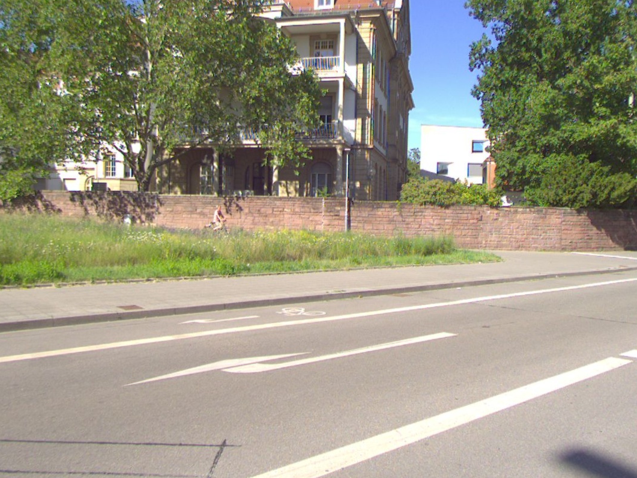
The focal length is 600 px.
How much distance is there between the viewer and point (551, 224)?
106 feet

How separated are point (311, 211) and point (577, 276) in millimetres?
14534

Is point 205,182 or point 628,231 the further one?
point 205,182

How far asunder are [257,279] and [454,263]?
8.53 metres

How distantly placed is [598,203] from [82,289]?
99.8 feet

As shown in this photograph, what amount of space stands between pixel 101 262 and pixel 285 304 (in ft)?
17.0

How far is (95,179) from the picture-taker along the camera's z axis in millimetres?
68963

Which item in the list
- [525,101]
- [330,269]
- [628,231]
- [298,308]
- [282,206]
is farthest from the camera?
[525,101]

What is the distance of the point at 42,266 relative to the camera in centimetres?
1146

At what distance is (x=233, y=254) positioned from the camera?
654 inches

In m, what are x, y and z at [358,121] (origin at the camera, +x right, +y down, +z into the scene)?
(2.79, -8.03, 42.25)

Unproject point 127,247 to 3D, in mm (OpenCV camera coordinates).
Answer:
(-4750, 191, 14575)

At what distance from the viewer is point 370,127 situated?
138ft

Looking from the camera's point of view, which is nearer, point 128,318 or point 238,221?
point 128,318

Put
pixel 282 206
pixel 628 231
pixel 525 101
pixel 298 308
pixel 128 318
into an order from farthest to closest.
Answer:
pixel 525 101 → pixel 628 231 → pixel 282 206 → pixel 298 308 → pixel 128 318

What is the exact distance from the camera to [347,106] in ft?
139

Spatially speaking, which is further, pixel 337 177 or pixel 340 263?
pixel 337 177

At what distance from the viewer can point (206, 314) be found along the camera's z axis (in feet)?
31.7

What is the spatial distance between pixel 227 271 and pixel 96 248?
3.14m

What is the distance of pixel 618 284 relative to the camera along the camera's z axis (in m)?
16.4

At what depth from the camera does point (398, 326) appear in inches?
356

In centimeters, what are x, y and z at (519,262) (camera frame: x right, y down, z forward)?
(709, 79, 2155)

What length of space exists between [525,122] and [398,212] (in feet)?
47.0
